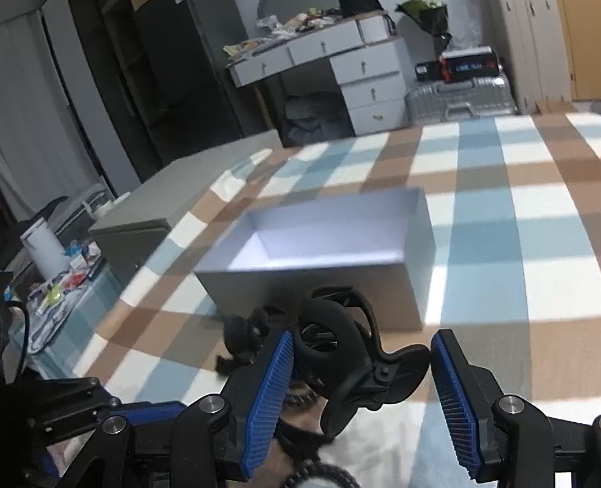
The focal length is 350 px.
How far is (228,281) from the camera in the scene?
274 millimetres

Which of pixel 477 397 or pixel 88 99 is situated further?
pixel 88 99

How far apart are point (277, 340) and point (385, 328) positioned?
5.78 inches

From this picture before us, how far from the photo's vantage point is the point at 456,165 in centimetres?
40.3

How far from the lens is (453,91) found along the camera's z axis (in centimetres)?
123.1

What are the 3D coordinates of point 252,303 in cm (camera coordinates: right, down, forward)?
(-4.0, 4.8, 27.9)

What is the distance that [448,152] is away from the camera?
44.5cm

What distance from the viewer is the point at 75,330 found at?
2.487 ft

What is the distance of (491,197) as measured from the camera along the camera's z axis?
0.32m

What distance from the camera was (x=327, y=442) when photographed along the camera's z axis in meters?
0.18

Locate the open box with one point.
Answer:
[332, 245]

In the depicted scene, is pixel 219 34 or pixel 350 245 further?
pixel 219 34

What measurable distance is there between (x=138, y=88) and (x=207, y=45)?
0.83 meters

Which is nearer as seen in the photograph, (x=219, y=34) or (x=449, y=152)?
(x=449, y=152)

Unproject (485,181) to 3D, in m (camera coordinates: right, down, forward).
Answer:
(0.205, -0.071, 0.346)

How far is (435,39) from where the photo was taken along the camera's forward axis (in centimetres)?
155.0

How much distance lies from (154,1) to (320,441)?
2.41 m

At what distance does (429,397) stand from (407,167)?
338 mm
